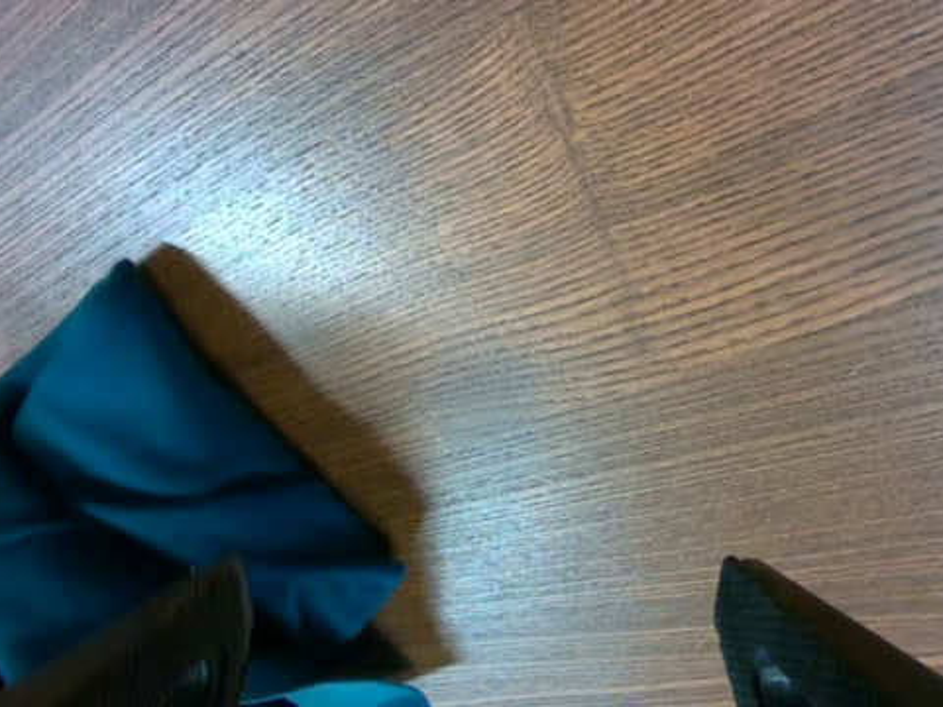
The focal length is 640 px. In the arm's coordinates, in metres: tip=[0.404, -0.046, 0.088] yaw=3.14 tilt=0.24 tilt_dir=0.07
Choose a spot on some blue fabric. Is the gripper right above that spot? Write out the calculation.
Blue fabric: pixel (112, 474)
Spot straight below the gripper: (580, 330)
Error right in the image ≈ -0.156 m
Error up in the image ≈ -0.061 m
Image right, in the arm's axes = (cos(yaw), sin(yaw)) = (cos(3.14), sin(3.14)) = (-1.000, 0.002)
Image up, in the arm's axes = (-sin(yaw), cos(yaw)) = (-0.002, -1.000)
Move = error right · image right + error up · image up = -0.156 · (-1.000, 0.002) + (-0.061) · (-0.002, -1.000) = (0.156, 0.061) m
Target = tip + move = (0.404, -0.046) + (0.156, 0.061) = (0.560, 0.015) m
Distance to move = √(0.156² + 0.061²) = 0.168 m
Lined up (within 0.02 m)? 0.168 ≥ 0.02, so no
